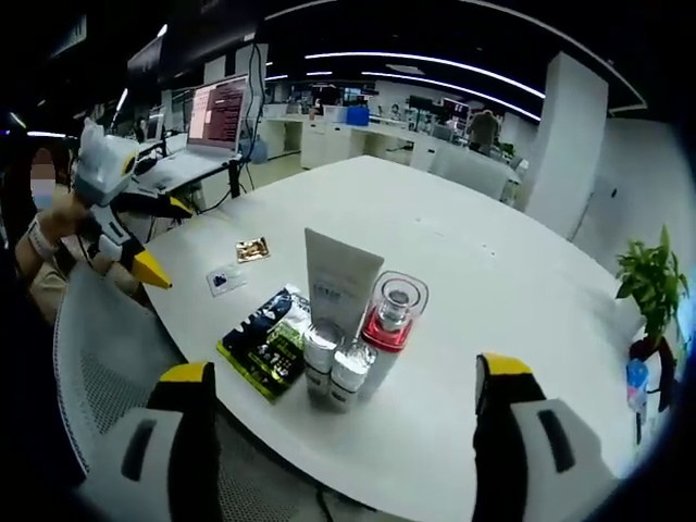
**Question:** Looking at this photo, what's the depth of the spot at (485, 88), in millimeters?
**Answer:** About 3342 millimetres from the camera.

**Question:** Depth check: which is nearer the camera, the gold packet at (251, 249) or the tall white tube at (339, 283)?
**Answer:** It looks like the tall white tube is nearer.

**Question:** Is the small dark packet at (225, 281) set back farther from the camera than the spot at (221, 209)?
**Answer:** No

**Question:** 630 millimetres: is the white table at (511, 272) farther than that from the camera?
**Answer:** No

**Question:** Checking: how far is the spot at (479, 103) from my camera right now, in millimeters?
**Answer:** 3676 millimetres, roughly.

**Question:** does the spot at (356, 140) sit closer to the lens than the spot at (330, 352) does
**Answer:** No

